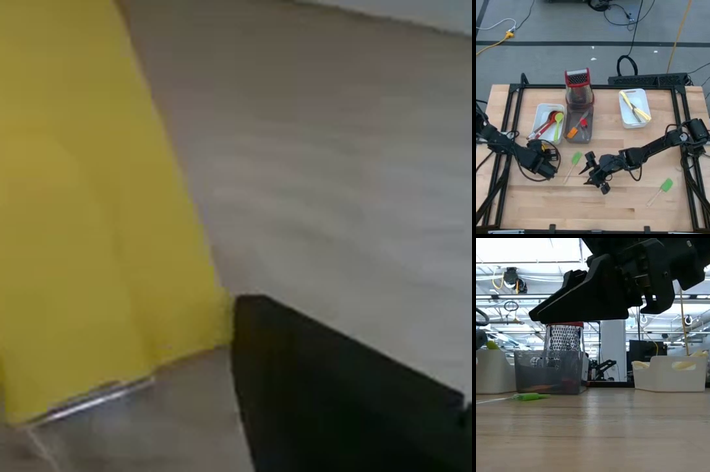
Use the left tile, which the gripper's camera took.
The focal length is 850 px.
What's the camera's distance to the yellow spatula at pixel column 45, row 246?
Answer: Estimated at 10.5 cm.
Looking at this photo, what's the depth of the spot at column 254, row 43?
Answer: Maybe 12.1 cm.
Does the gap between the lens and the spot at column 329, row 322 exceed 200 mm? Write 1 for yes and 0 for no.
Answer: 0
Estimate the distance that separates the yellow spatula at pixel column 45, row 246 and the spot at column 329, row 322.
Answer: Roughly 4.0 cm in a straight line.
